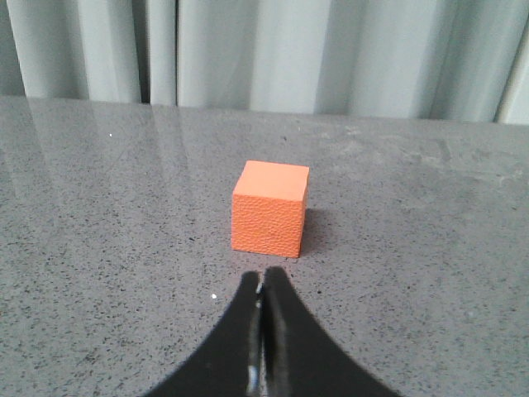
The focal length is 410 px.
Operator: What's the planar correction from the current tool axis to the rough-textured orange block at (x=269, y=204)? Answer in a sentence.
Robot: Move the gripper 0.001 metres to the right and 0.058 metres down.
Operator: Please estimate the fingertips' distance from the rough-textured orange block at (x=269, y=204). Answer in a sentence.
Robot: The distance from the fingertips to the rough-textured orange block at (x=269, y=204) is 0.218 metres.
